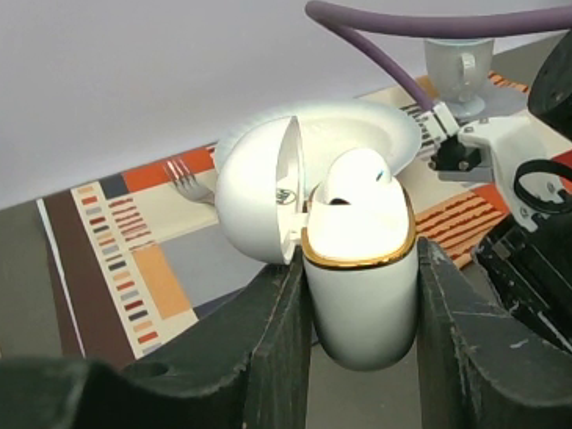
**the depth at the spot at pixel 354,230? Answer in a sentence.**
It's roughly 11.7 cm from the lens.

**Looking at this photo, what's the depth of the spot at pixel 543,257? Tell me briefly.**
Roughly 29.0 cm from the viewpoint.

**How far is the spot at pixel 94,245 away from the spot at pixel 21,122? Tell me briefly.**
roughly 18.2 cm

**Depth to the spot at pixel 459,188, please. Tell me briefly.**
57.6 cm, roughly.

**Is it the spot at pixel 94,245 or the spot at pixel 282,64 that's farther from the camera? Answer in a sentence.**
My answer is the spot at pixel 282,64.

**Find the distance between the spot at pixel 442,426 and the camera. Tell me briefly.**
Roughly 8.6 cm from the viewpoint.

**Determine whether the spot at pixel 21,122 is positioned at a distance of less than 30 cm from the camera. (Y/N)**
N

